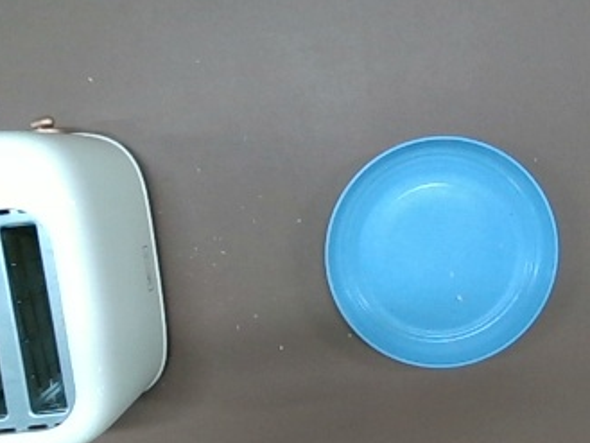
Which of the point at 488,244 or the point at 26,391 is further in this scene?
the point at 488,244

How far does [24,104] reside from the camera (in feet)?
2.05

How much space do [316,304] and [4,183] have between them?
0.913 ft

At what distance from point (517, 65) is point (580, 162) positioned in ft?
0.33

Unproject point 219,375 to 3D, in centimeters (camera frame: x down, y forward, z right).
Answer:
(14.1, 63.1, -6.8)

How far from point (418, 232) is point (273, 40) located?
0.21 m

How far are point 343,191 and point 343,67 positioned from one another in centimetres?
10.6

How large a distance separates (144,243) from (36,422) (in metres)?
0.17

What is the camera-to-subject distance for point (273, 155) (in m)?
0.61

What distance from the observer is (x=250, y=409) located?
2.073 feet

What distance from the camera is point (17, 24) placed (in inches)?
24.38

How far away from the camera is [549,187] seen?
0.60 meters

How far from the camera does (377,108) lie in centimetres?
60.5

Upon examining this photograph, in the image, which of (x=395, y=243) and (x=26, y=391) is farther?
(x=395, y=243)

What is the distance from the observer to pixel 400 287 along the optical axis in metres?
0.61

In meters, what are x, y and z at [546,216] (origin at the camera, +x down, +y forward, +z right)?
(-0.005, 0.579, 0.213)

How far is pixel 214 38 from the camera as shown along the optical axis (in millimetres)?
609

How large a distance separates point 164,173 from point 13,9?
0.613ft

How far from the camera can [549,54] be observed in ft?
1.94

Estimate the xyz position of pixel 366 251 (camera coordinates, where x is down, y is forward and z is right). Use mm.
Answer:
(27, 607, 63)

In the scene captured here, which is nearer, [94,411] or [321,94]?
[94,411]
